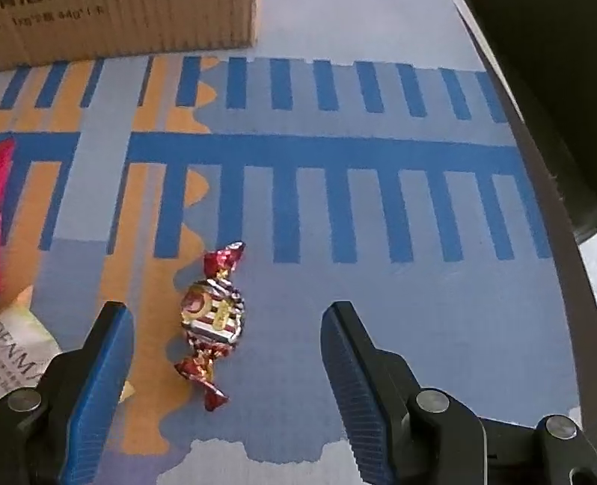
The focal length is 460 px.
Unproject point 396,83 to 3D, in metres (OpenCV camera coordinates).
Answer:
(0.054, -0.083, 0.232)

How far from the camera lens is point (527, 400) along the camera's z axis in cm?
16.2

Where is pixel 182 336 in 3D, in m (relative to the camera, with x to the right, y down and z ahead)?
(-0.041, 0.035, 0.160)

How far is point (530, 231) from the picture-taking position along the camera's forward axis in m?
0.197

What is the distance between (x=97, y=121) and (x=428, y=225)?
160mm

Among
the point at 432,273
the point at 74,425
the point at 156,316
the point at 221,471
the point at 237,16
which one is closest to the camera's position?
the point at 74,425

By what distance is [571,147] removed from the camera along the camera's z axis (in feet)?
1.769

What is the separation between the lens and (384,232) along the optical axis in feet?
0.621

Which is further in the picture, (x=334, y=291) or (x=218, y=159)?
(x=218, y=159)

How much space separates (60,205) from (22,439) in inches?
5.40

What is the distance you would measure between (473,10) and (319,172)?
0.639 metres

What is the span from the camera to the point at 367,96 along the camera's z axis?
225 millimetres

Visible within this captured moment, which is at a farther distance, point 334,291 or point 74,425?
point 334,291

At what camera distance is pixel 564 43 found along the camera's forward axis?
50.2cm

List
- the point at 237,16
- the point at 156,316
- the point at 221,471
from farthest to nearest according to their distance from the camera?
the point at 237,16, the point at 156,316, the point at 221,471

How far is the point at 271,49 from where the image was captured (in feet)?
0.769

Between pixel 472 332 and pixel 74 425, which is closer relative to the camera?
pixel 74 425

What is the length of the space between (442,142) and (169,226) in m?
0.135

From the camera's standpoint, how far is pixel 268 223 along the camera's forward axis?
185mm

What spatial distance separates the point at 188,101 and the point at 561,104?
0.542 metres

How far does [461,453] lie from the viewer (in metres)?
0.069

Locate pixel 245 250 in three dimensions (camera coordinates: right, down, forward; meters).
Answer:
(-0.020, 0.003, 0.179)

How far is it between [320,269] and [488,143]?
0.374 feet
